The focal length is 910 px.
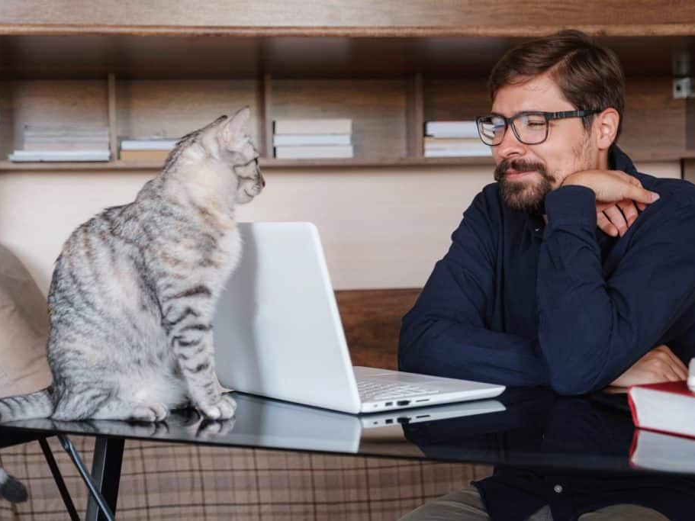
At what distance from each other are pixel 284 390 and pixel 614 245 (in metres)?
0.63

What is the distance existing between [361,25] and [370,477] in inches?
45.9

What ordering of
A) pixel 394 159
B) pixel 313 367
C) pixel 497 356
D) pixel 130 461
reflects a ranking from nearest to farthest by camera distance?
pixel 313 367, pixel 497 356, pixel 130 461, pixel 394 159

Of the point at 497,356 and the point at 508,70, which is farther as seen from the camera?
the point at 508,70

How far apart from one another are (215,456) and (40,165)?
1.11 metres

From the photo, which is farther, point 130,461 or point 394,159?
point 394,159

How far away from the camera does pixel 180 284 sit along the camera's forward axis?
3.71 feet

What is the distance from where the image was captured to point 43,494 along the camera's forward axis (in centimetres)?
215

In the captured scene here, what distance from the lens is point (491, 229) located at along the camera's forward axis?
1.71 m

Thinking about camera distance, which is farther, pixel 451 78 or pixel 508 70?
pixel 451 78

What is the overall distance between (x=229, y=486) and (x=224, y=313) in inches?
44.1

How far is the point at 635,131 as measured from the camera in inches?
125

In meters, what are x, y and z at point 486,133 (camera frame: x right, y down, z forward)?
(0.25, -0.23, 1.67)

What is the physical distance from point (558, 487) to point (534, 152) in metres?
0.63

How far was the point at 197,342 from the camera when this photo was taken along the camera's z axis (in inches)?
44.6

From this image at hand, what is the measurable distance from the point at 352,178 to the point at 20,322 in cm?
136

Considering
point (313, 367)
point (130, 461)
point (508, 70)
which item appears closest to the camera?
point (313, 367)

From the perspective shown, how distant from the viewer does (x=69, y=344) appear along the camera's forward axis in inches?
45.4

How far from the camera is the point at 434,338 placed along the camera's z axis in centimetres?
145

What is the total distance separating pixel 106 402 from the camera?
1.13 meters

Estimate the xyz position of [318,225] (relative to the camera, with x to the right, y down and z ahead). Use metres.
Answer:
(-0.10, -0.12, 3.10)

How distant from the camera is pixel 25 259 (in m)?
2.98

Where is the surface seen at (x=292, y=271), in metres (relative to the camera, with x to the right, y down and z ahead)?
(-0.07, 0.01, 1.11)
